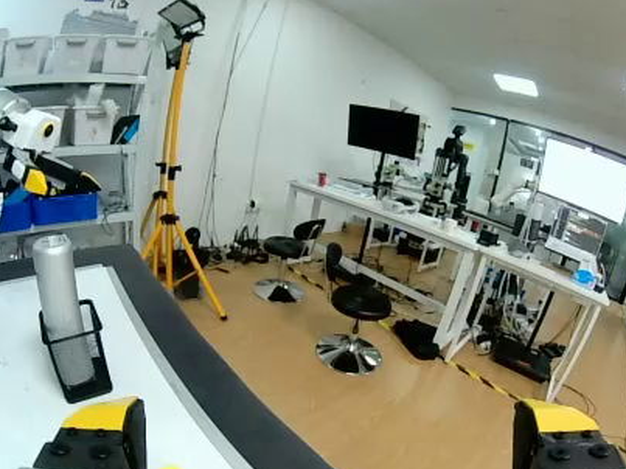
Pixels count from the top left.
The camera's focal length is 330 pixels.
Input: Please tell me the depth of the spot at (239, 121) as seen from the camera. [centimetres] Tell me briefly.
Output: The spot at (239, 121) is at a depth of 272.4 centimetres.
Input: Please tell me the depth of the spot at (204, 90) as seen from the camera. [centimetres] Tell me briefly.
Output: The spot at (204, 90) is at a depth of 240.4 centimetres.
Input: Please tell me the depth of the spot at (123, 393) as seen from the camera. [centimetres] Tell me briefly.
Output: The spot at (123, 393) is at a depth of 32.7 centimetres.
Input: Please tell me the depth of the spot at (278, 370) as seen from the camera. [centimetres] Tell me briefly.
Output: The spot at (278, 370) is at a depth of 153.3 centimetres.
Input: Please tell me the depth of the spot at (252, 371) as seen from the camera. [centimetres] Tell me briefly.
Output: The spot at (252, 371) is at a depth of 149.1 centimetres.
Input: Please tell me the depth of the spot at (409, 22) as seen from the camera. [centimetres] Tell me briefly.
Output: The spot at (409, 22) is at a depth of 294.6 centimetres.
